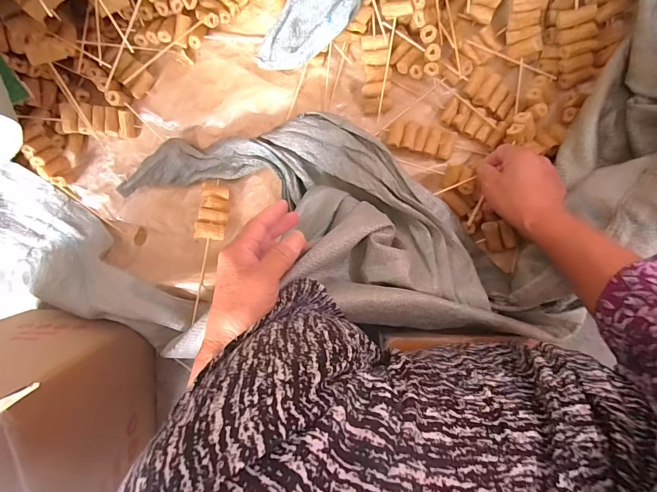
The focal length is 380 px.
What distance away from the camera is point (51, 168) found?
53.2cm

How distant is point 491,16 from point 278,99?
304 mm

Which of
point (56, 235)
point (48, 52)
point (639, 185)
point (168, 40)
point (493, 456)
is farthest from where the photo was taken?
point (56, 235)

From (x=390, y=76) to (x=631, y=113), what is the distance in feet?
0.94

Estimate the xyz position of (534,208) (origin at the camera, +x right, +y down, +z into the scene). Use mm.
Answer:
(211, -38, 395)

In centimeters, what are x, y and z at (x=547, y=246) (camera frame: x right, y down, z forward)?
(21.9, 0.1, 38.5)

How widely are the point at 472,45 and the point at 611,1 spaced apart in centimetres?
16.0

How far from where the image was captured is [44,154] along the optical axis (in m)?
0.52

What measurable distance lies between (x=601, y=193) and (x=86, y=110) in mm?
664

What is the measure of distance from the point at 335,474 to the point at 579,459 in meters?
0.15

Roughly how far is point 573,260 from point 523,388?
6.68 inches

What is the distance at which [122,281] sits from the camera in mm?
461

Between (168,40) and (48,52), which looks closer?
(48,52)

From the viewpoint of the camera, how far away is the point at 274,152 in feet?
1.69

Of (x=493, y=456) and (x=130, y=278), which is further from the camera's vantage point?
(x=130, y=278)

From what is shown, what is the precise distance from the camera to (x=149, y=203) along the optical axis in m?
0.57

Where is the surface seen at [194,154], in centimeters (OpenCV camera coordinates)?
(-18.6, -12.7, 52.7)

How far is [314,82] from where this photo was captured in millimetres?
540

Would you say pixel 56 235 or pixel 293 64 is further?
pixel 56 235

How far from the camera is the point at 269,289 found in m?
0.32

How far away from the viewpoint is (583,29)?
1.557ft

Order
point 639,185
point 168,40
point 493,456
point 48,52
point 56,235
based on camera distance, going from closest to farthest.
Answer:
point 493,456 < point 639,185 < point 48,52 < point 168,40 < point 56,235

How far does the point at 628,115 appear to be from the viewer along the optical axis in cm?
45.1
